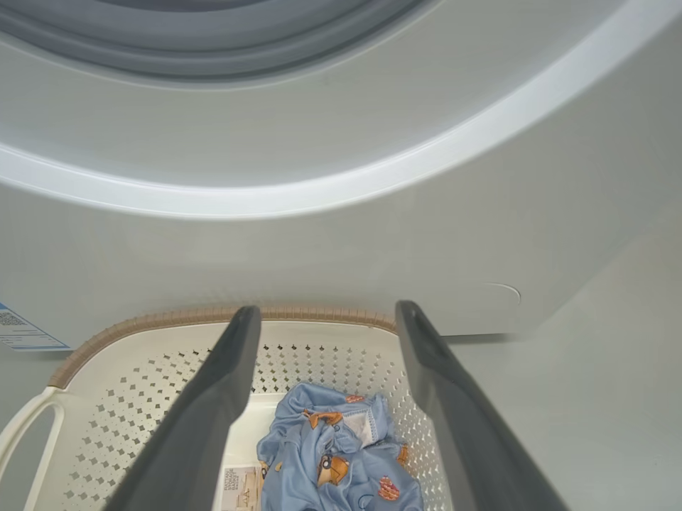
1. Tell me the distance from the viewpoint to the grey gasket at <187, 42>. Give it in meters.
Roughly 0.168 meters.
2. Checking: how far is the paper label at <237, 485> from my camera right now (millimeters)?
It's 314 millimeters away.
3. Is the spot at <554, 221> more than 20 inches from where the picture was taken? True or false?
False
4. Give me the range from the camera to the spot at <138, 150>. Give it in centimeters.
Maybe 20.7 centimeters.
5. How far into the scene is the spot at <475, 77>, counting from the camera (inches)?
The spot at <475, 77> sits about 7.4 inches away.
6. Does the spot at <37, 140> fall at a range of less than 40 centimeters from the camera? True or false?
True
